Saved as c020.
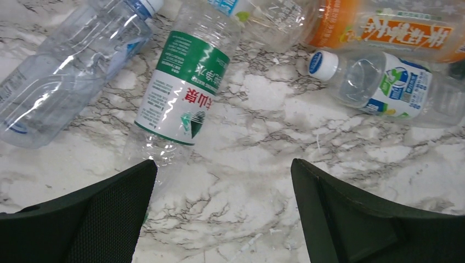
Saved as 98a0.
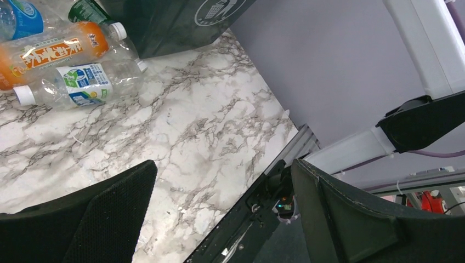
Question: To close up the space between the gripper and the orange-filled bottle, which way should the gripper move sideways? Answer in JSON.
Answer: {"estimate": "left"}

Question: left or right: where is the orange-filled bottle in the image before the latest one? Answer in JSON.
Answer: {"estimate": "right"}

